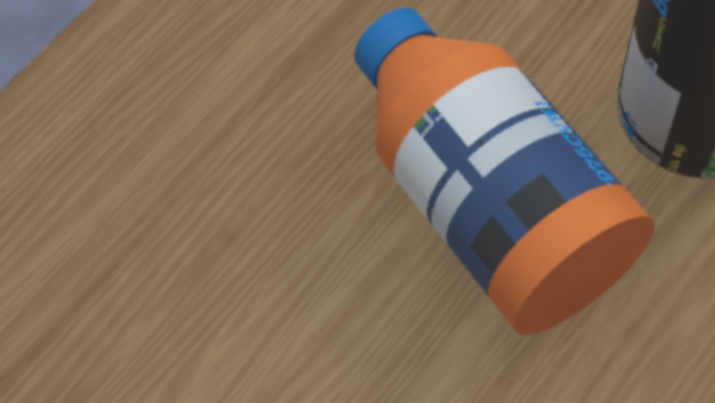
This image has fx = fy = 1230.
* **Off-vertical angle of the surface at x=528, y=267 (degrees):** 45
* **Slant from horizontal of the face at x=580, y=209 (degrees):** 5
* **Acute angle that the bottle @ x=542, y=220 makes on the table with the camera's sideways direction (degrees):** 57
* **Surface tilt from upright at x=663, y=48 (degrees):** 0
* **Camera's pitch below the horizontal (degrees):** 60
